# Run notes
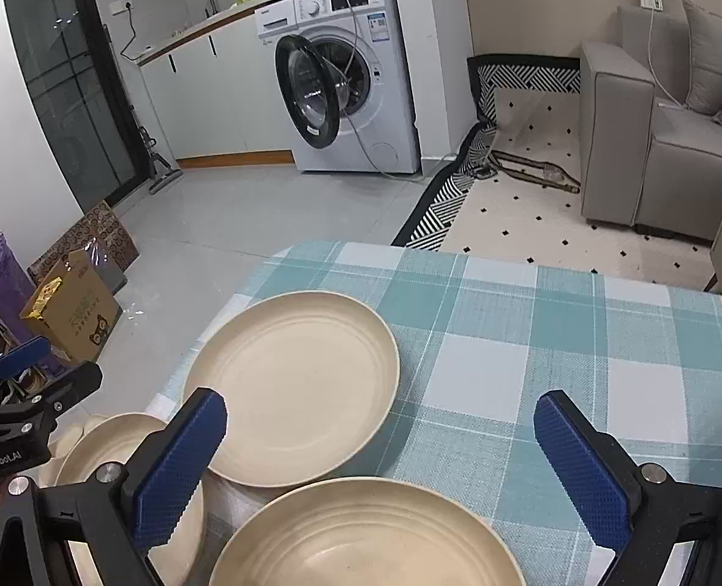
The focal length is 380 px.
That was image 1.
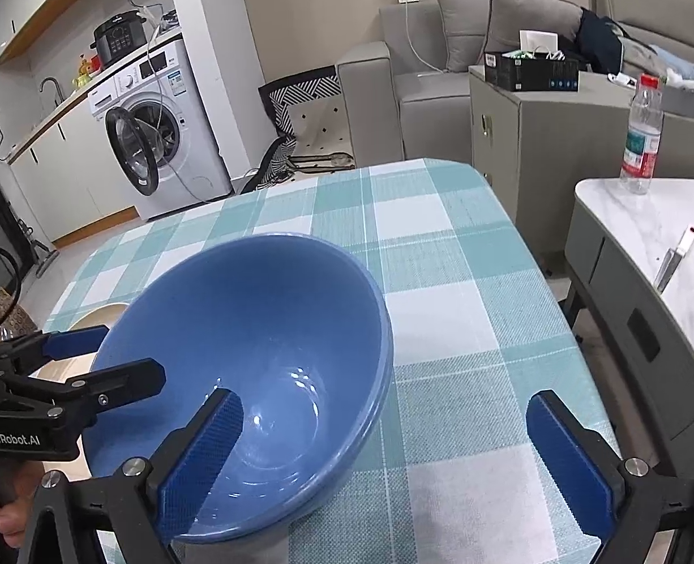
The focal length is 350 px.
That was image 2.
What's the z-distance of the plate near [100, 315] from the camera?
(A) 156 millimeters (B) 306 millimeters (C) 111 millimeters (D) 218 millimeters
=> B
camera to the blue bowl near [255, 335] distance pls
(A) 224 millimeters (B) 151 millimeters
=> A
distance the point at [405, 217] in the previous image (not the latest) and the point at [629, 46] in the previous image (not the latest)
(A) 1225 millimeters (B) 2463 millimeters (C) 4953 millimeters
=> A
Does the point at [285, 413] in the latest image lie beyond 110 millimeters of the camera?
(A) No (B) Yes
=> B
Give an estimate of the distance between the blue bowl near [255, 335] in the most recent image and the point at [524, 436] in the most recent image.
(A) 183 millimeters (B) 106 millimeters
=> A
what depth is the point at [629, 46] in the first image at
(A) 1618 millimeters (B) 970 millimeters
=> B
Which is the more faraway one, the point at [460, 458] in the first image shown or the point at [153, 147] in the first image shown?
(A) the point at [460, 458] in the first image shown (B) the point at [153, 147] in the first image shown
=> B
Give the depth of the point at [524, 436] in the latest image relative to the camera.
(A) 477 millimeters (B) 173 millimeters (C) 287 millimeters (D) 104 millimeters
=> B
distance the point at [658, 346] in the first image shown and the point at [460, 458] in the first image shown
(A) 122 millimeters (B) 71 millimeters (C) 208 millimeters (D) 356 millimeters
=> C
